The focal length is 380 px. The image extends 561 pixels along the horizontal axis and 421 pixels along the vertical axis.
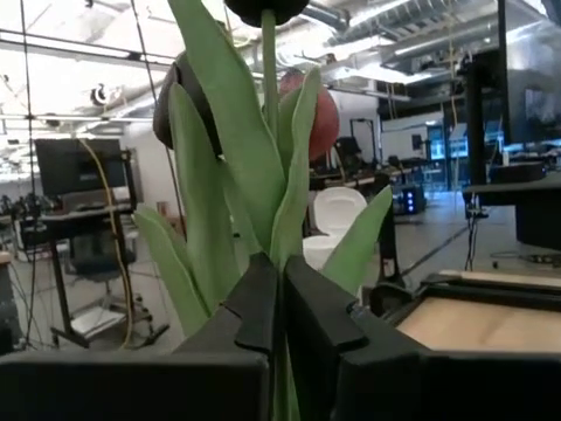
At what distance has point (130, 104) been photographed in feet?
15.12

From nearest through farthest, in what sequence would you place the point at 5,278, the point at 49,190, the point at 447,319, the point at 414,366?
the point at 414,366
the point at 447,319
the point at 5,278
the point at 49,190

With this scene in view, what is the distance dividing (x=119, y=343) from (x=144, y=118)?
3.02 metres

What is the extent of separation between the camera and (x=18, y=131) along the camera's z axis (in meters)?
3.85

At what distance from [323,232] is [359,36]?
3.12 meters

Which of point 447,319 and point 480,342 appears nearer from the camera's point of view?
point 480,342

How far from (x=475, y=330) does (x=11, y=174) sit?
14.158ft

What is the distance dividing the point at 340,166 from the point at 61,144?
3.36 metres

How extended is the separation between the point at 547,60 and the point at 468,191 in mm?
565

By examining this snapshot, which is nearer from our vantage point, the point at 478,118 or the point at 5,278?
the point at 478,118

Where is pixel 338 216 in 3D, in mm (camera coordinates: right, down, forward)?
(419, 48, 2854)

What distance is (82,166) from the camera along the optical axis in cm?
249.5

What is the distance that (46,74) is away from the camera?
403.2 centimetres

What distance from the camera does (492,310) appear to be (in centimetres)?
64.8

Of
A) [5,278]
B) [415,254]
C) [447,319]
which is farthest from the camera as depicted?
[415,254]

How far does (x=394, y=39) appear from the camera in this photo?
5.27 meters

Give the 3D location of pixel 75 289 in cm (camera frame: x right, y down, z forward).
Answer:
(-195.0, 75.0, 341.7)

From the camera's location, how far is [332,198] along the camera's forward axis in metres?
2.88

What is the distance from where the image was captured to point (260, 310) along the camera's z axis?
0.236 feet

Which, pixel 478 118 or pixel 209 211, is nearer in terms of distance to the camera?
pixel 209 211

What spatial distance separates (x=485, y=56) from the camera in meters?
1.24

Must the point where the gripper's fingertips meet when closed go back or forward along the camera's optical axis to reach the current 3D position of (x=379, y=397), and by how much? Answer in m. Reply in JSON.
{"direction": "back", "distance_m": 0.061}

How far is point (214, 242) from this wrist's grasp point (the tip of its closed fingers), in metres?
0.03

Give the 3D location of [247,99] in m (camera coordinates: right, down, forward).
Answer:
(-0.009, -0.030, 0.103)

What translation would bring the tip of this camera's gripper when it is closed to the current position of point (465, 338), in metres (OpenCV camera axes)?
(0.262, 0.162, 0.449)

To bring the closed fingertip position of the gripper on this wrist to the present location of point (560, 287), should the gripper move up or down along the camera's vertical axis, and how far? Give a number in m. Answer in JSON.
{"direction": "down", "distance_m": 0.109}

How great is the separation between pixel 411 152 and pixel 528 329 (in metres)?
5.45
